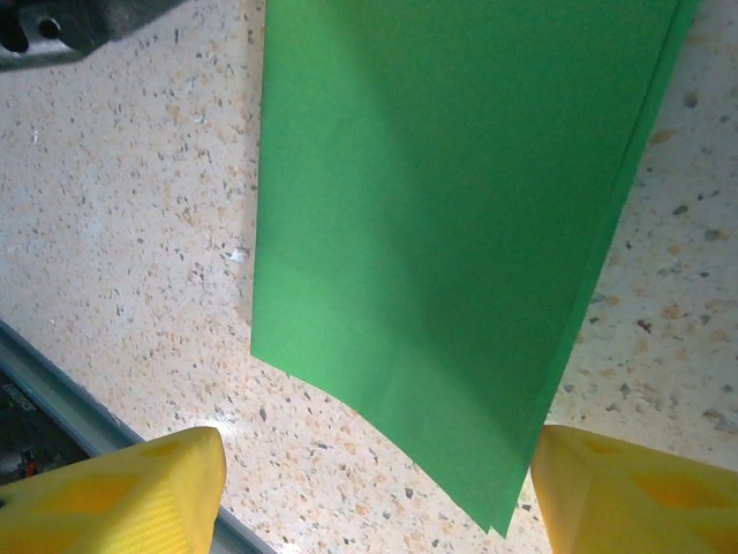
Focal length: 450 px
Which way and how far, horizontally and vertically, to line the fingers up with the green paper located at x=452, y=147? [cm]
right 1.7 centimetres, then up 5.5 centimetres

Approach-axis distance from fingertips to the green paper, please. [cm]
3.5 centimetres

